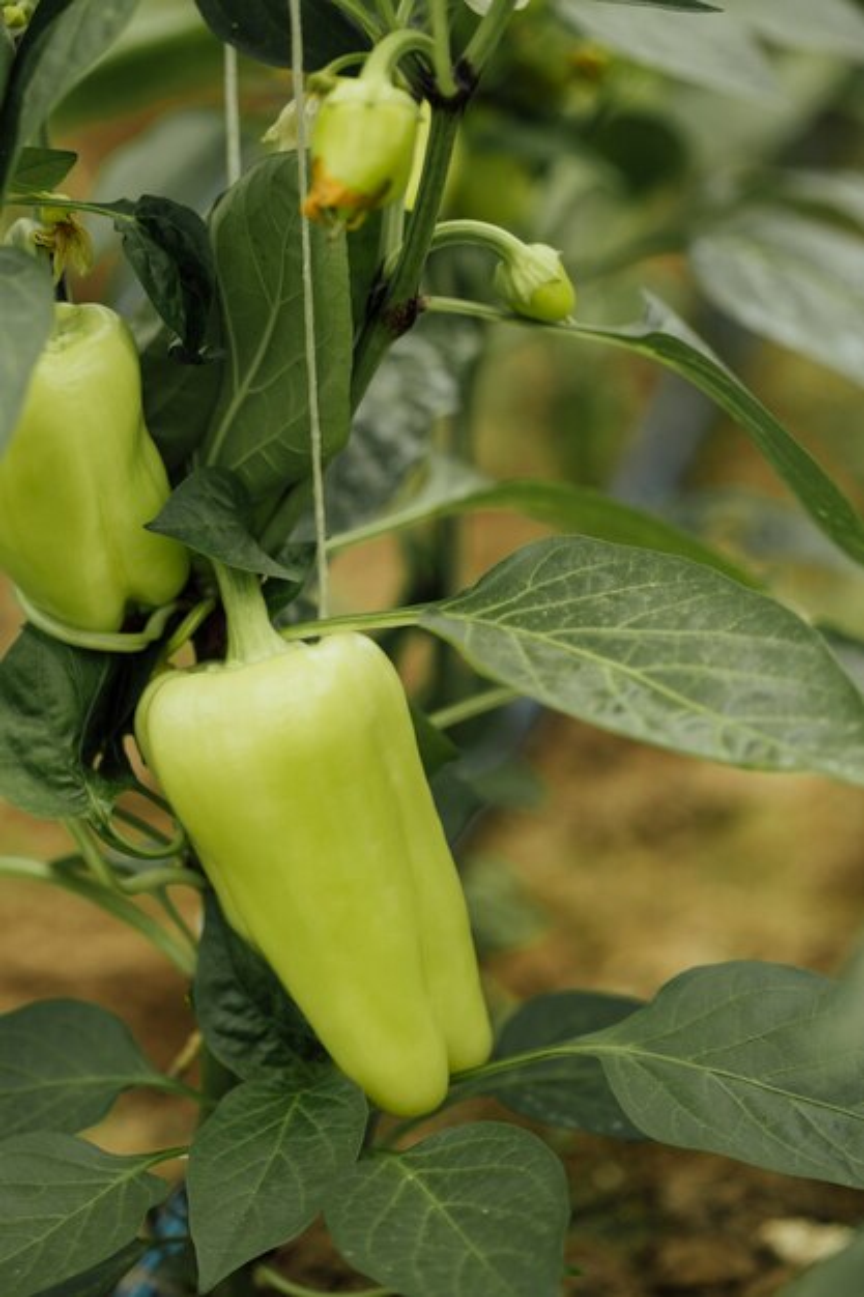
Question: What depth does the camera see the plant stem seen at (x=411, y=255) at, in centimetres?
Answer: 65.9 cm.

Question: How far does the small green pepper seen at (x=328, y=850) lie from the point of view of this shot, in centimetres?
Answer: 65.1 cm.

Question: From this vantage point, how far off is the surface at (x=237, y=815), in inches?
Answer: 25.2 in.

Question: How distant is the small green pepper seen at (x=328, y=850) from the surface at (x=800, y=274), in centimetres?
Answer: 41.5 cm.

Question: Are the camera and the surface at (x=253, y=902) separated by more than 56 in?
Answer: No.

